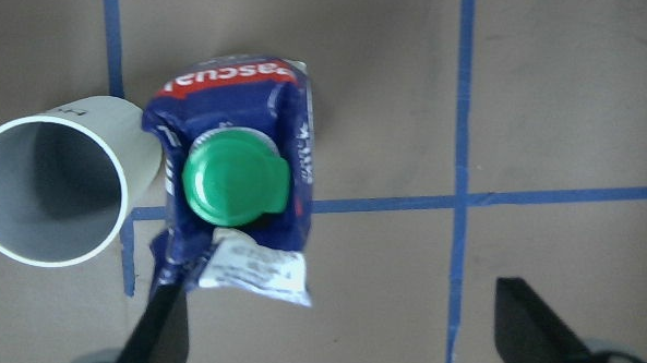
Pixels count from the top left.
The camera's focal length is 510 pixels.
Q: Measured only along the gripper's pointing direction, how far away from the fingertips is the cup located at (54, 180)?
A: The cup located at (54, 180) is 18 centimetres ahead.
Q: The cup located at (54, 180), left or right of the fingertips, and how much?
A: 18 centimetres to the left or so.
